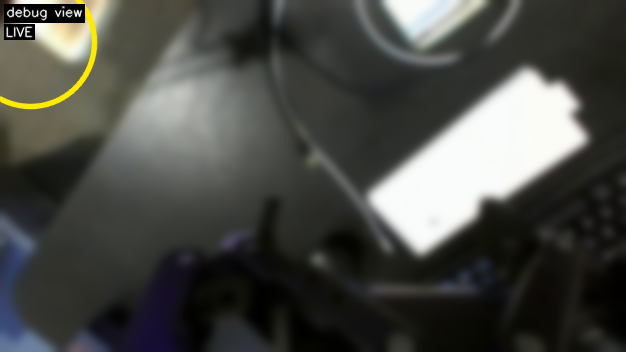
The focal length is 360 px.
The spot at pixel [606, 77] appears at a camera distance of 34.4 cm.
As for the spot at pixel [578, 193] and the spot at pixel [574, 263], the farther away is the spot at pixel [578, 193].
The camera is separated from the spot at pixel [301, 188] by 42.8 cm.
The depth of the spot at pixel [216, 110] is 41.2 cm.
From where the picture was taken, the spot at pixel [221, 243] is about 47.2 cm away.
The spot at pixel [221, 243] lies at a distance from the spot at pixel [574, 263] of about 42.2 cm.
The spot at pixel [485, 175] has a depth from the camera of 38.3 cm.
